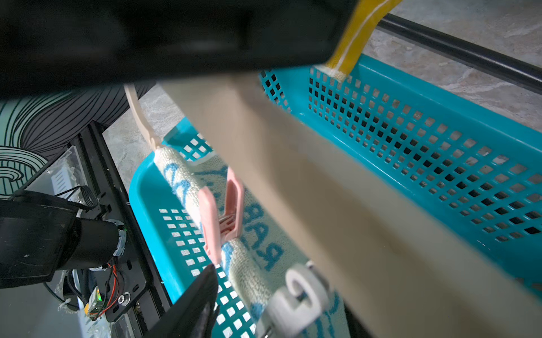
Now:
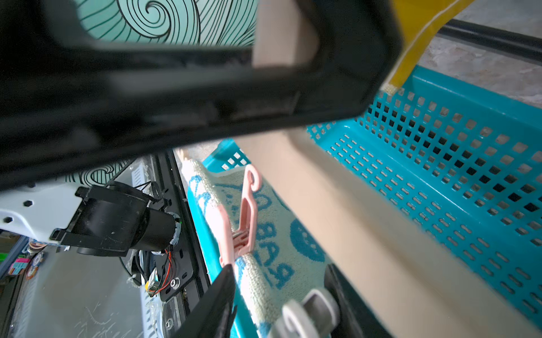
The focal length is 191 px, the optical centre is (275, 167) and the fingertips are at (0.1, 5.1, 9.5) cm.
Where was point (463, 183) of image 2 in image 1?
[401, 161]
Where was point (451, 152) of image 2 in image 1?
[392, 135]
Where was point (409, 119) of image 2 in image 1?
[356, 105]
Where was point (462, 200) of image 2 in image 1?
[401, 177]
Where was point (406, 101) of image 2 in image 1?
[354, 88]
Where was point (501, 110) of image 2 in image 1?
[429, 96]
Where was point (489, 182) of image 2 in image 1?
[420, 158]
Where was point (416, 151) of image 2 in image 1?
[363, 135]
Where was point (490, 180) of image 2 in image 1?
[421, 158]
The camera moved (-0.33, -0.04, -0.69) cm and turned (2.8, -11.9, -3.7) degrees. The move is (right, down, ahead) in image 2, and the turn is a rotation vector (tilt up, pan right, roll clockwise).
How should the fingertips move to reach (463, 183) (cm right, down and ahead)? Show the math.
Match in image 1: (401, 161)
Lens distortion: small
Without the rotation = (401, 161) rotated by (-2.8, 11.9, 3.7) degrees = (468, 181)
Disparity in x = 468 − 463 = 5 px, too small to triangulate
Depth by eye ≈ 19.1 cm
Right of the camera = (x − centre x) × depth / focal length = (463 − 275) × 19.1 / 191 = 18.8 cm
Down from the camera = (y − centre y) × depth / focal length = (183 − 167) × 19.1 / 191 = 1.6 cm
From the fingertips = (right, down, depth) − fingertips = (18.8, 1.6, 19.1) − (0.1, 5.1, 9.5) = (18.7, -3.5, 9.6) cm
Between the fingers? no
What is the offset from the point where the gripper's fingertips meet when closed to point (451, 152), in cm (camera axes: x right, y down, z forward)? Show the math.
Match in image 1: (392, 135)
Lens distortion: small
Without the rotation = (392, 135) rotated by (-2.8, 11.9, 3.7) degrees = (456, 150)
Disparity in x = 456 − 451 = 5 px, too small to triangulate
Depth by eye ≈ 18.4 cm
Right of the camera ≈ 17.0 cm
Down from the camera ≈ -1.3 cm
From the fingertips = (right, down, depth) − fingertips = (17.0, -1.3, 18.4) − (0.1, 5.1, 9.5) = (16.9, -6.4, 8.9) cm
Between the fingers? no
